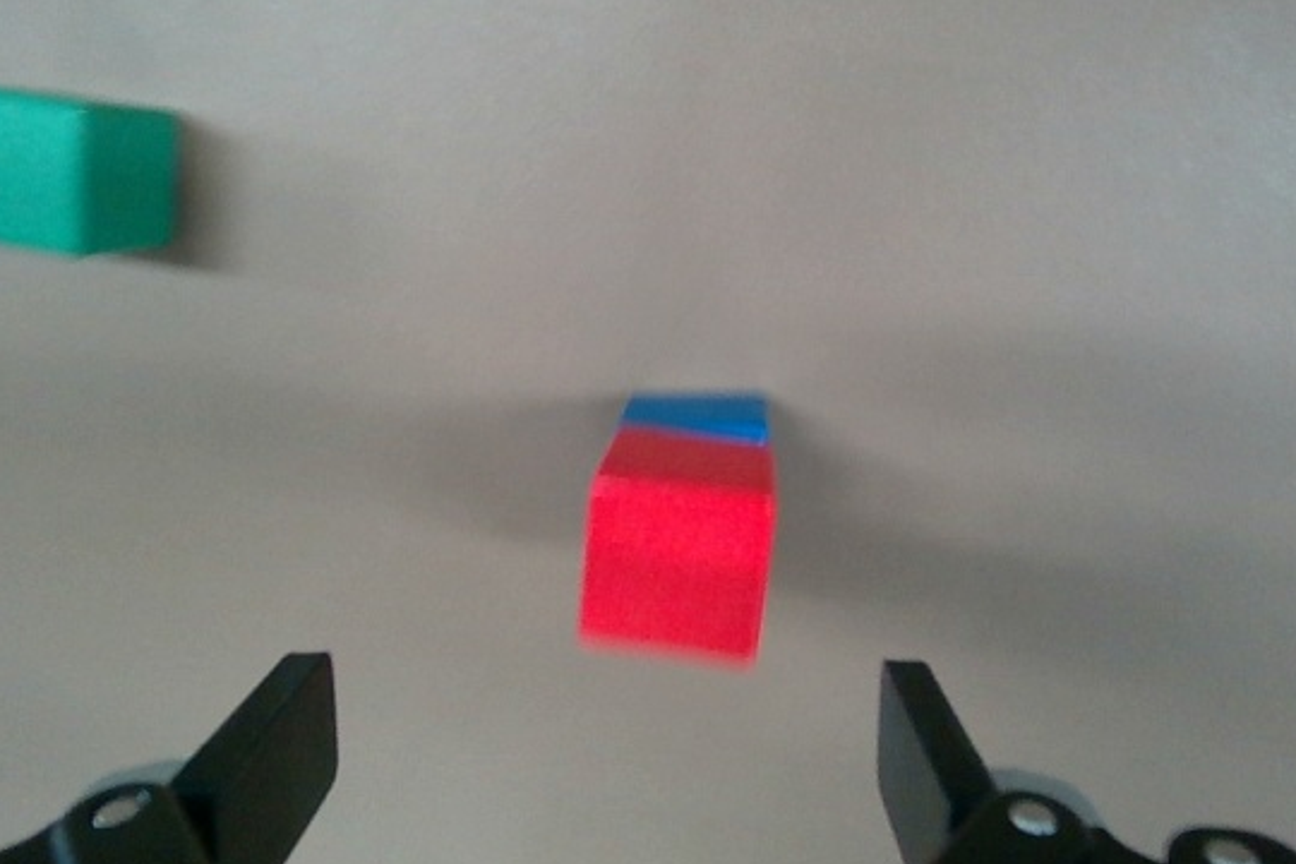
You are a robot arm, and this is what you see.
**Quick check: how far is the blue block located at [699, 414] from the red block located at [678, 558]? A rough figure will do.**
8 centimeters

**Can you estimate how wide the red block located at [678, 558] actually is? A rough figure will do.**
5 centimeters

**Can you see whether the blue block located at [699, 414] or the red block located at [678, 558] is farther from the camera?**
The blue block

